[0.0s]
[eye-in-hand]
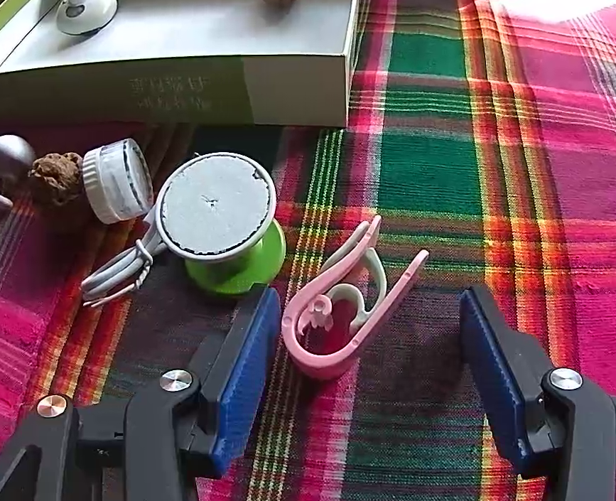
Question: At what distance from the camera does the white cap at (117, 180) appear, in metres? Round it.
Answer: 0.13

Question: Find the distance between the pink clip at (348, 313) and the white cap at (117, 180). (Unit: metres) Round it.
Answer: 0.08

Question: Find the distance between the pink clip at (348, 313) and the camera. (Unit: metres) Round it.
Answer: 0.12

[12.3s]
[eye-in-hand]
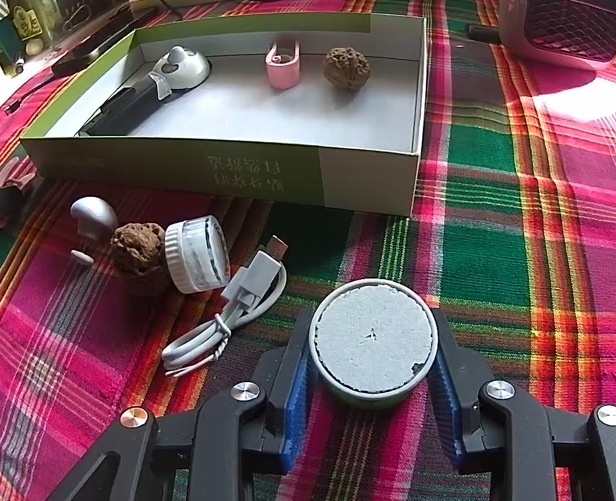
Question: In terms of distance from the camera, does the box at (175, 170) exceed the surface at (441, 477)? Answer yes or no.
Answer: yes

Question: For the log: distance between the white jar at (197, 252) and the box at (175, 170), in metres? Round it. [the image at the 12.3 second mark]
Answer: 0.06

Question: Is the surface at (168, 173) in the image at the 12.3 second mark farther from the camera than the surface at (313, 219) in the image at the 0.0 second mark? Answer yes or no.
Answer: yes

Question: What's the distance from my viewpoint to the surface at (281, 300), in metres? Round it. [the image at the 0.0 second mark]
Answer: 0.13

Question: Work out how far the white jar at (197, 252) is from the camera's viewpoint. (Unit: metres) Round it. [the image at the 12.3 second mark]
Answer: 0.13

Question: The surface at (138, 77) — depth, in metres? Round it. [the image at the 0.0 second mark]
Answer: 0.15

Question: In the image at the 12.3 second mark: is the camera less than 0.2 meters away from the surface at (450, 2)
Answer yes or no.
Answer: no

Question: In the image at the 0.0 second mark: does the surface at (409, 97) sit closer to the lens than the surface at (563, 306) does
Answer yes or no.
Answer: no

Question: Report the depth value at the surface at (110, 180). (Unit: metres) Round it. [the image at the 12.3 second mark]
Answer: 0.19

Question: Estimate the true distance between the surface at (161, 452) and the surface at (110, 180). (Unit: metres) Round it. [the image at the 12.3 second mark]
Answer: 0.16

